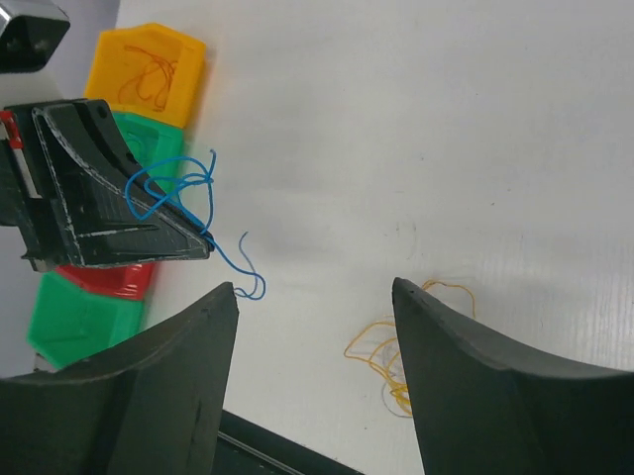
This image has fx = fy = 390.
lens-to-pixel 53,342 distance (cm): 58
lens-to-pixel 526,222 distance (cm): 31
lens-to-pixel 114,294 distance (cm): 51
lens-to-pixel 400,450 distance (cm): 34
